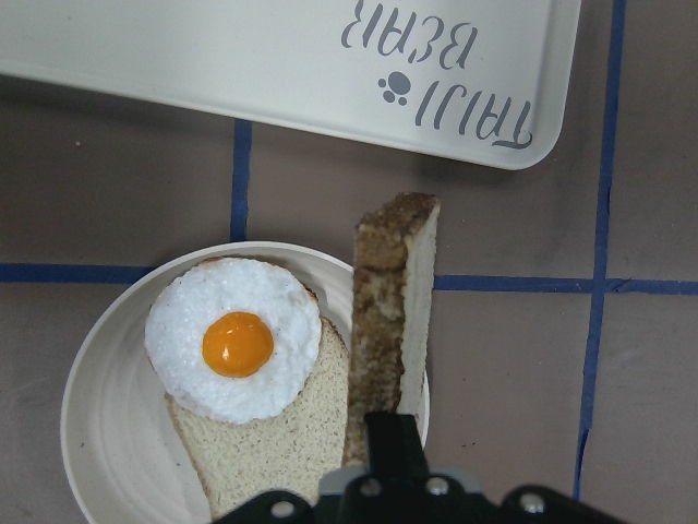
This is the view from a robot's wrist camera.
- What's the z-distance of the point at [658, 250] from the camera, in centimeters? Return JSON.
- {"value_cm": 35.7}
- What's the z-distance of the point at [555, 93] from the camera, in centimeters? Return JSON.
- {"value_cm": 32.5}
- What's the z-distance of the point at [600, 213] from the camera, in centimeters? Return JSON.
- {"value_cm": 34.5}
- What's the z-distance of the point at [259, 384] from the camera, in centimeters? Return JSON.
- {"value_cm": 27.4}
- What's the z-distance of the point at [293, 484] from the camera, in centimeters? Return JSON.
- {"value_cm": 29.2}
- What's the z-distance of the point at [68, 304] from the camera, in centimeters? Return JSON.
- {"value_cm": 27.6}
